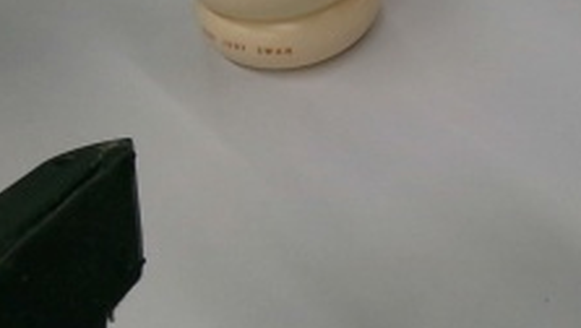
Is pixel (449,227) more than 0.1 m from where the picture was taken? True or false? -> true
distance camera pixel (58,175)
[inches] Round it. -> 3 in
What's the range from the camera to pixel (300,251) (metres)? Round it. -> 0.23 m
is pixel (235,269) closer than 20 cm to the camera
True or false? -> false
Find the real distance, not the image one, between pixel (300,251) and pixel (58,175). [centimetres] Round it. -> 16 cm
